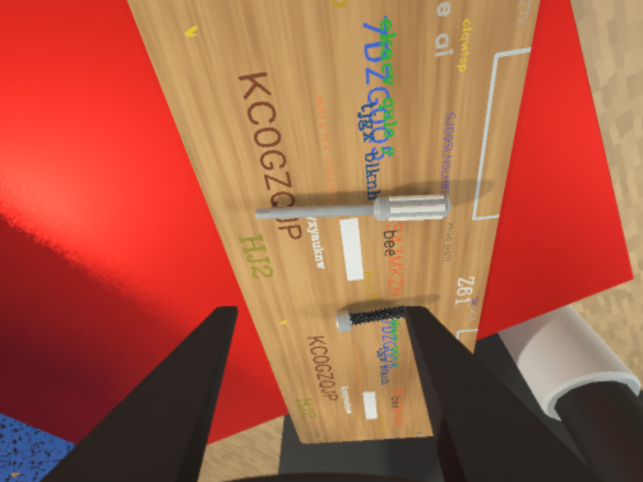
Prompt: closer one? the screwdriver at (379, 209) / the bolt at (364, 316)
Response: The closer one is the screwdriver.

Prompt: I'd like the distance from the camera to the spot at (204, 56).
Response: Its depth is about 168mm.

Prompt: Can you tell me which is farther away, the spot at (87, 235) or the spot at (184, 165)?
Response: It would be the spot at (87, 235).

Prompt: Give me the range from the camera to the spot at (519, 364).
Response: It's about 358mm away.

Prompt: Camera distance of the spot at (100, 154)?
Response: Somewhere near 200mm.

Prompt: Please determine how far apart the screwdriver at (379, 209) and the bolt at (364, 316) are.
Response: ~104mm

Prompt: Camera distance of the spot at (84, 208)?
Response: The depth is 222mm.

